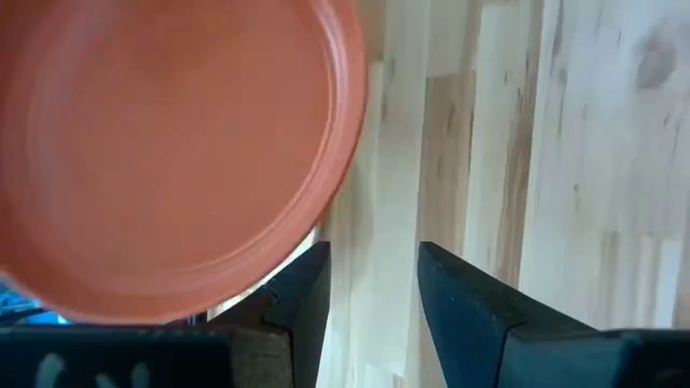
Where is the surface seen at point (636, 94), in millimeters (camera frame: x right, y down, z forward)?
(186, -66, 222)

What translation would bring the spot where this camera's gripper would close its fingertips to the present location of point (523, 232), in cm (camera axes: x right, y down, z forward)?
(12.4, 0.8, 15.4)

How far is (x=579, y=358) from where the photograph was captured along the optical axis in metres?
0.044

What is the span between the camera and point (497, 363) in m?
0.062

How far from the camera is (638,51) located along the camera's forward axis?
0.723 feet

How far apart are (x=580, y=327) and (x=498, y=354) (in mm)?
15

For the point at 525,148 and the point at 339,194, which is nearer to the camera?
the point at 525,148

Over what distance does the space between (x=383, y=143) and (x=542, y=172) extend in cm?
13.8

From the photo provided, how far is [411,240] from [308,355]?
0.255 metres

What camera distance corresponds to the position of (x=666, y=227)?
215 millimetres

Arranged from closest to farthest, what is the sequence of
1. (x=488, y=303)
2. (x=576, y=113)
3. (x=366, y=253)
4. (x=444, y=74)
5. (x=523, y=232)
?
(x=488, y=303) → (x=576, y=113) → (x=523, y=232) → (x=444, y=74) → (x=366, y=253)

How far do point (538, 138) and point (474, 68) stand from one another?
7.6 cm

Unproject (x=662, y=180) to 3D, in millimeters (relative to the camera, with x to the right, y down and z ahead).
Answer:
(197, -10, 216)

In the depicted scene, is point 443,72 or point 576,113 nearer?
point 576,113

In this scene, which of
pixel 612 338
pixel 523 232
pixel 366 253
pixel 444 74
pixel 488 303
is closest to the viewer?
pixel 612 338

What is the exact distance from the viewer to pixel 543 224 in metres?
0.255

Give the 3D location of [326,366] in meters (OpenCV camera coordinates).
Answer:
(-0.023, 0.187, 0.383)

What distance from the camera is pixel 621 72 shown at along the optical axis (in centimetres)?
22.6

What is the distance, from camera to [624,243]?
0.747 feet

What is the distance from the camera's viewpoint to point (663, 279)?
21.7cm

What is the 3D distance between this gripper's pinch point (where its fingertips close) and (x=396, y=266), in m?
0.226

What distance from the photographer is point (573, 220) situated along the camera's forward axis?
0.245m

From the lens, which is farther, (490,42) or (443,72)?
(443,72)

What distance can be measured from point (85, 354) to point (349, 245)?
0.327 m

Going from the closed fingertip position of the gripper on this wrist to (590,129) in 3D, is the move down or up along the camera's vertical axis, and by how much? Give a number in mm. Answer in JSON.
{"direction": "up", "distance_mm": 65}

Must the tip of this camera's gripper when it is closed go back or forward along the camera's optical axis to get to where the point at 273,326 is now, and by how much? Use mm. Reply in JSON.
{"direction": "back", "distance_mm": 51}
